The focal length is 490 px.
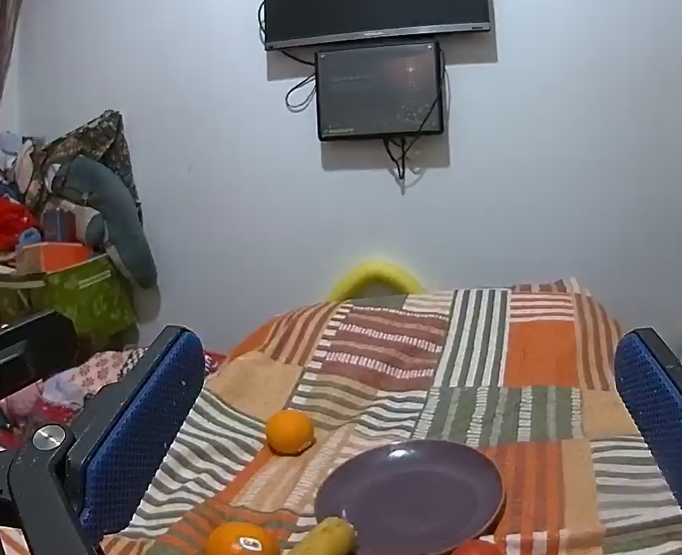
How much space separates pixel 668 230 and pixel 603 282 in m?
0.29

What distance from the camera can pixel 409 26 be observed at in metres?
1.33

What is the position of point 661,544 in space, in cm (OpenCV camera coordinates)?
(27.8, 26.4, 33.3)

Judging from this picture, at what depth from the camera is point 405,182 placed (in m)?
1.54

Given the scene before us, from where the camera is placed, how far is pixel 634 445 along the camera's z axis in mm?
479

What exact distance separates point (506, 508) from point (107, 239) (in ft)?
5.47

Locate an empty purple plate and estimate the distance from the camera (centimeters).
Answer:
[411, 498], 48.8 centimeters

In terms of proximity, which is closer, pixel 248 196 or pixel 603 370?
pixel 603 370

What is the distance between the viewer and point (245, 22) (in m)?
1.52

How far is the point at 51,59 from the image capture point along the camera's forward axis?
1.76 m

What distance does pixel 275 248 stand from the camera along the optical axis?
5.595 ft

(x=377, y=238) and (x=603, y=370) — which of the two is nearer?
(x=603, y=370)

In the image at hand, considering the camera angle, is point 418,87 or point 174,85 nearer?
point 418,87

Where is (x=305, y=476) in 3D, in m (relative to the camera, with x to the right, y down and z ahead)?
(-0.046, 0.232, 0.537)

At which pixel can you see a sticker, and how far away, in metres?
(250,542), 0.384 metres

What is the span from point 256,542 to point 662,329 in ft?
5.26

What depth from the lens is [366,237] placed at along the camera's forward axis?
1.62 meters

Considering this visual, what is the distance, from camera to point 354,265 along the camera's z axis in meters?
1.65

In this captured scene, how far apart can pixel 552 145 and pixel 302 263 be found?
36.24 inches
